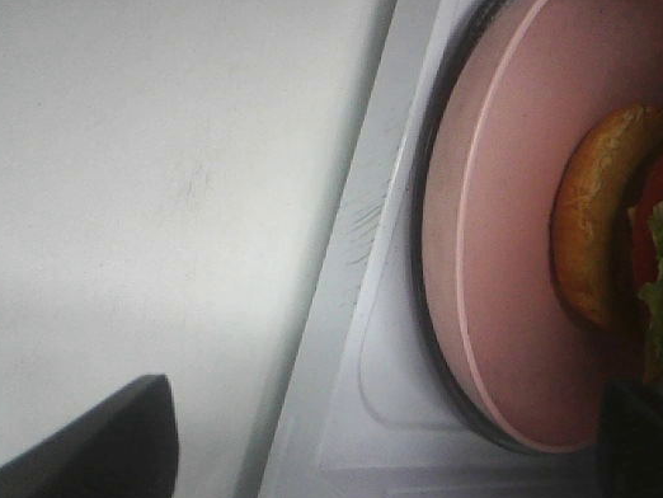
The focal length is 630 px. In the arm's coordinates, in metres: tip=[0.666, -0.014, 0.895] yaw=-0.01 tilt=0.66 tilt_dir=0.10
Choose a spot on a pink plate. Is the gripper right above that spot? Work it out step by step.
Pink plate: at (582, 46)
Spot straight below the gripper: (137, 247)
Offset right in the picture ~ 0.174 m
Offset up in the picture ~ 0.071 m
Picture right, in the arm's axes = (cos(yaw), sin(yaw)) = (cos(-0.01), sin(-0.01)) = (1.000, -0.010)
Picture up, in the arm's axes = (-sin(yaw), cos(yaw)) = (0.010, 1.000)
Move = offset right * picture right + offset up * picture up = 0.174 * (1.000, -0.010) + 0.071 * (0.010, 1.000) = (0.175, 0.069) m
New position = tip + move = (0.666, -0.014) + (0.175, 0.069) = (0.841, 0.055) m
Distance to move = sqrt(0.175**2 + 0.069**2) = 0.188 m
Lined up (within 0.02 m)? 0.188 >= 0.02, so no
